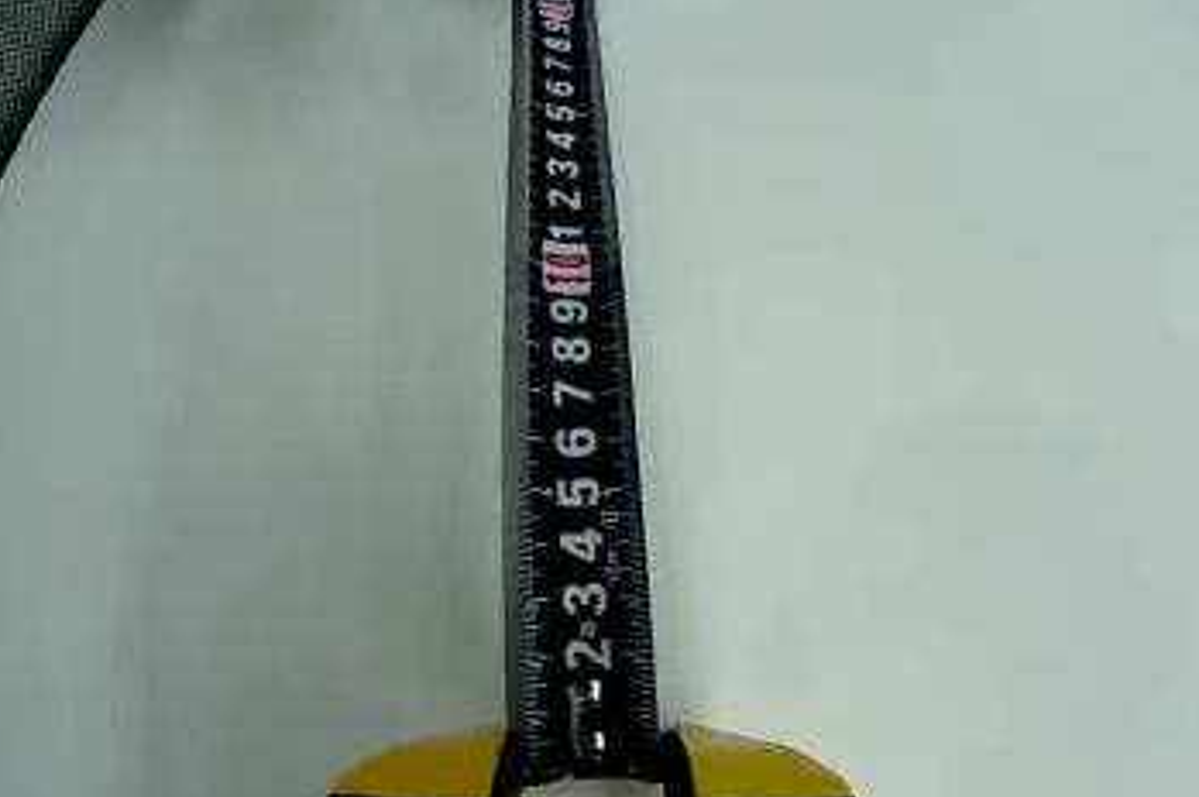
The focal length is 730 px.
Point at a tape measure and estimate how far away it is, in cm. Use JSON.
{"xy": [589, 712], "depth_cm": 11.1}
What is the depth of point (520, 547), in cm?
12.1
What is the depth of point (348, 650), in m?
0.136
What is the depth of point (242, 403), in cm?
16.0
